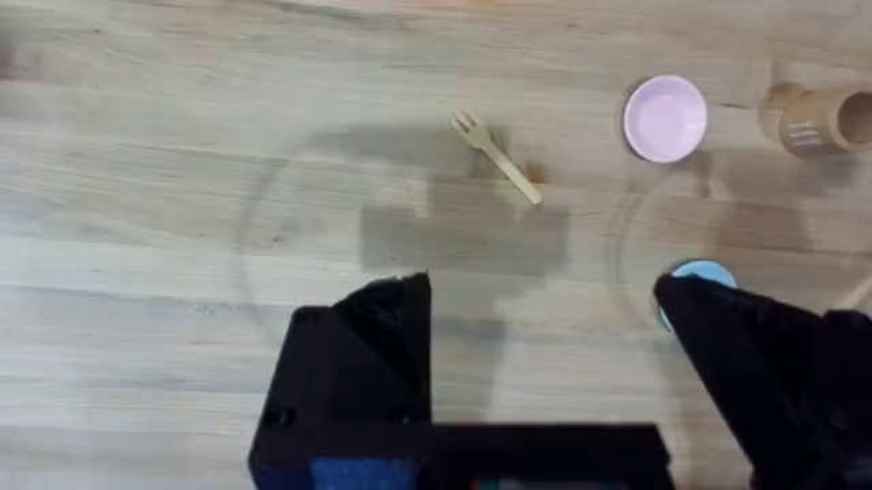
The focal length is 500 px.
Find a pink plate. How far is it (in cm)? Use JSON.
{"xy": [666, 117], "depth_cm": 46.9}
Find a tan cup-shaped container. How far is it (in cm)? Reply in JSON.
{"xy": [814, 120], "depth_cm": 44.1}
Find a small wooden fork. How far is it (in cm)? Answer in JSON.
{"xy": [493, 153], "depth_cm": 46.5}
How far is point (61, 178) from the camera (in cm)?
44.5
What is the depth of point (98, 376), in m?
0.47
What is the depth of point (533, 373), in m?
0.50
